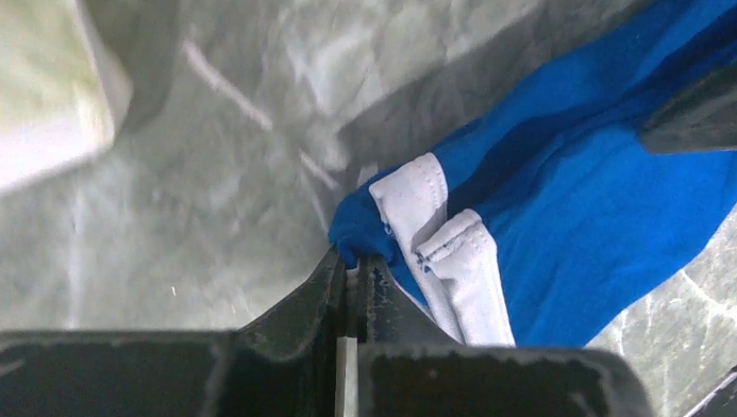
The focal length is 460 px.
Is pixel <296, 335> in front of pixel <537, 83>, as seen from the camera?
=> yes
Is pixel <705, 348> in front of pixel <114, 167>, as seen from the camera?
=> no
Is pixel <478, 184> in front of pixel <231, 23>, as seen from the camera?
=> no
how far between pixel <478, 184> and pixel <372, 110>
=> 3.9 cm or so.
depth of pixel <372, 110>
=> It's roughly 13.6 cm from the lens.
